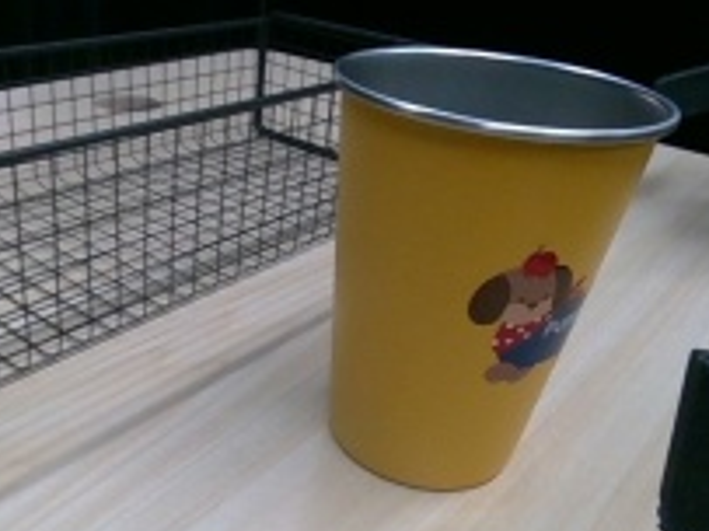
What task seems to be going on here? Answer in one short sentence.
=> The gripper may be about to pick up the cup, perhaps to put it in the wire basket, though a single photo can't confirm it.
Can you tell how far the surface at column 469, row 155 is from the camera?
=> Close to 172 mm.
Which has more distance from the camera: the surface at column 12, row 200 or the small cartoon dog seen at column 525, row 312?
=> The surface at column 12, row 200 is further.
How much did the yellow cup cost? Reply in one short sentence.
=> I can't tell the cup's price from the photo.
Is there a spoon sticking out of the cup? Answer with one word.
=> No
